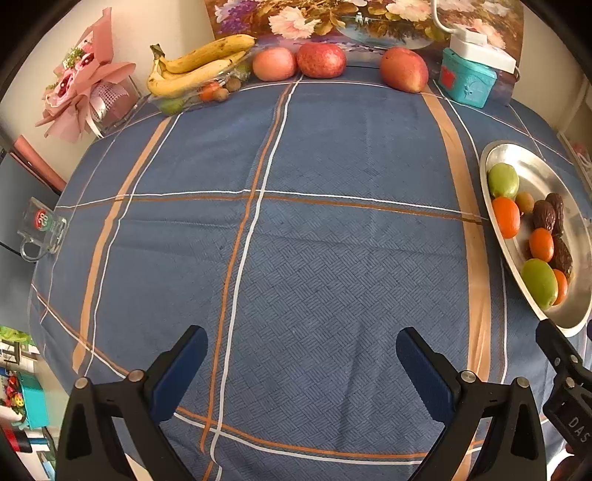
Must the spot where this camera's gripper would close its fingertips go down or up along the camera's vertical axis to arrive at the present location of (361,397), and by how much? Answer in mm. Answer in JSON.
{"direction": "down", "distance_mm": 61}

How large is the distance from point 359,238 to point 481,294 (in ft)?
0.384

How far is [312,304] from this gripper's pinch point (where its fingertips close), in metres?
0.032

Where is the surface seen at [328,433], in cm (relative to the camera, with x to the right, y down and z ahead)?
(2.1, 12.3, 12.6)

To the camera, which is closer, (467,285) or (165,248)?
(467,285)

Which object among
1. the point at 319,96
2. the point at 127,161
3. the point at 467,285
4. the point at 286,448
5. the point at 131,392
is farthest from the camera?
the point at 127,161

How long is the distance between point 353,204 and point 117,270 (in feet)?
0.855

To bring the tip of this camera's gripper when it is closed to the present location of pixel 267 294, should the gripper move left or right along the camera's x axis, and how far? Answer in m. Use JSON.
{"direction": "left", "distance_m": 0.024}

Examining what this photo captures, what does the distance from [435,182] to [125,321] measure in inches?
13.25

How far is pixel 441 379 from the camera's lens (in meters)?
0.062

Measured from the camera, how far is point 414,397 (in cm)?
12.6

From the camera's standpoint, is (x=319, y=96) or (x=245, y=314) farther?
(x=319, y=96)

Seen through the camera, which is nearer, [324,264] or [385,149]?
[324,264]

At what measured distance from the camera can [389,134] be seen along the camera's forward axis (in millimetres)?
205

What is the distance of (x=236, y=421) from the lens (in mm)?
135

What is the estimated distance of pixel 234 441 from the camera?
129 millimetres

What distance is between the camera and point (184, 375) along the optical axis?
0.249 feet

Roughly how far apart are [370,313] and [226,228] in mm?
139

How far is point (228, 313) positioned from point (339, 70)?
0.357 meters

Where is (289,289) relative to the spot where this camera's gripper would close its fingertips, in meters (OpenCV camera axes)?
(-0.007, -0.013, 0.037)

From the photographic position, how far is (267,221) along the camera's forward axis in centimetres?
19.0

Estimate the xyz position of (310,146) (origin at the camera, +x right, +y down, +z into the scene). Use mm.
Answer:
(12, -116, 214)

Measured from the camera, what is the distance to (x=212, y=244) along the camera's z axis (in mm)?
190

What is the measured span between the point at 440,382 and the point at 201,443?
183mm

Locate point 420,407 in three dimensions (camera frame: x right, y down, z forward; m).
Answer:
(0.088, 0.107, 0.122)

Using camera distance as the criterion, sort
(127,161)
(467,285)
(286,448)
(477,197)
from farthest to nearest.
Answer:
1. (127,161)
2. (477,197)
3. (467,285)
4. (286,448)

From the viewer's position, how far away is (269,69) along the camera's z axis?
25.6cm
